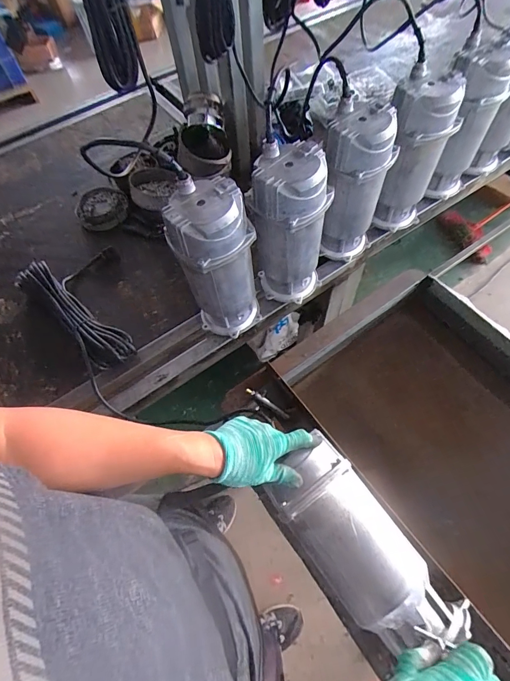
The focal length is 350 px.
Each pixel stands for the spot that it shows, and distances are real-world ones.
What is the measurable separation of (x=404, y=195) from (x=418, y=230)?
1284 millimetres

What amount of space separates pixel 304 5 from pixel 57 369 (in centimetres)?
157.2

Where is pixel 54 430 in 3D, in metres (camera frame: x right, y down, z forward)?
(-0.220, 0.099, 0.388)

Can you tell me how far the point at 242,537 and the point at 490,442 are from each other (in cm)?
91.1

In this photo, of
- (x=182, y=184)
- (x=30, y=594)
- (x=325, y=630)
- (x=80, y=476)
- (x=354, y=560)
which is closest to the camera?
(x=30, y=594)

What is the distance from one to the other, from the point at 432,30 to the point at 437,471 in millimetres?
1633

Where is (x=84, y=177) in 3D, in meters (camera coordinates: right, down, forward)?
(-0.540, -0.514, 1.116)

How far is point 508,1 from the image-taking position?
103.5 centimetres

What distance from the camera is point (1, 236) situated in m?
1.018

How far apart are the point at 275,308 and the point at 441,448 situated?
1.745 ft

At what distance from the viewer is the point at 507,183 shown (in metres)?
1.853

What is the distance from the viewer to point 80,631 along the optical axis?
222 mm

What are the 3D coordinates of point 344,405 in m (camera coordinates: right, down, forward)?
(0.238, 0.173, 0.934)

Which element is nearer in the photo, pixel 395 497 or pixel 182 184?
pixel 182 184

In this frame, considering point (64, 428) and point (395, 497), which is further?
point (395, 497)

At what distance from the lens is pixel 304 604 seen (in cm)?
118.1

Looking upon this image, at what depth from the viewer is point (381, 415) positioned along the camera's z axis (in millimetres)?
910

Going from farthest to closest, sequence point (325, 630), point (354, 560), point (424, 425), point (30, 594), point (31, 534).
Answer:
point (325, 630) > point (424, 425) > point (354, 560) > point (31, 534) > point (30, 594)

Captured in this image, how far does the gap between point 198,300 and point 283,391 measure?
241mm

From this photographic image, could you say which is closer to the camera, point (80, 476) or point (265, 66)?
point (80, 476)

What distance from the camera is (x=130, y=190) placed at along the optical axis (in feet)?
3.078

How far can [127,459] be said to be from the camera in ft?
1.335

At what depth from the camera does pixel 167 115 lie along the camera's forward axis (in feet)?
4.061
